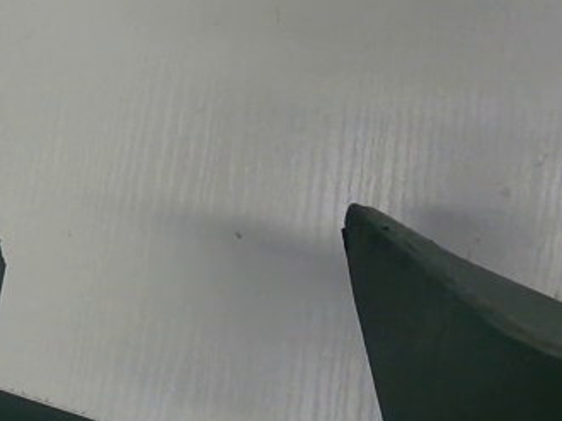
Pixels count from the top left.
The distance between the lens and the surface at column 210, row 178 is 0.26 metres.
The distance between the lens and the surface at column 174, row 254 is 0.26 metres.
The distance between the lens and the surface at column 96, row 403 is 0.27 metres.
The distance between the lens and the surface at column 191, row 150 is 0.26 metres.
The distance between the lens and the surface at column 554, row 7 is 0.23 metres.
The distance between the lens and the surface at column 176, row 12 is 0.26 metres.
